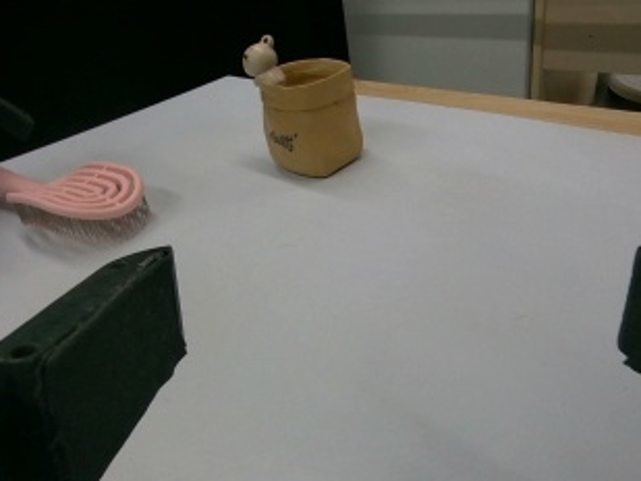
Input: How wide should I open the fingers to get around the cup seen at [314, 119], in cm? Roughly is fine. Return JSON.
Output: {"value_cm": 8}
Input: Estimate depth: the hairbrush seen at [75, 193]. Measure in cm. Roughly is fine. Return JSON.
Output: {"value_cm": 35}
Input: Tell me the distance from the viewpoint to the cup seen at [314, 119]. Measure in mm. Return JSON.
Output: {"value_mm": 340}
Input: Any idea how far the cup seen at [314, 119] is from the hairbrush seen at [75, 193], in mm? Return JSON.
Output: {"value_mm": 199}
